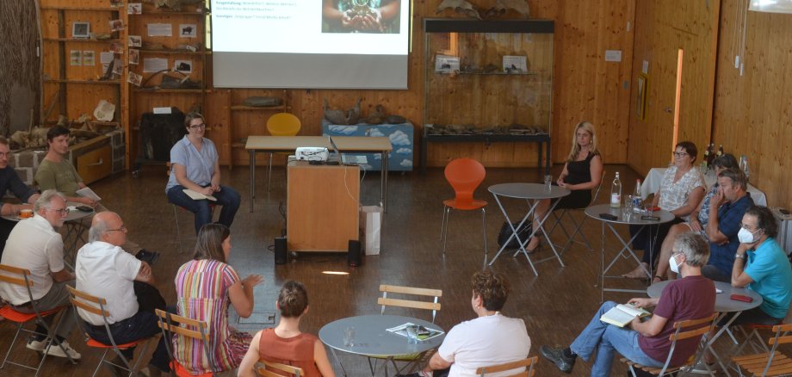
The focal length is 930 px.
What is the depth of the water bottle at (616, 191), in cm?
711.3
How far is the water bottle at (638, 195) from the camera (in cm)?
702.0
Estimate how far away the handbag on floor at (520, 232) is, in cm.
819.5
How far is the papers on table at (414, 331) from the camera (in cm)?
453.9
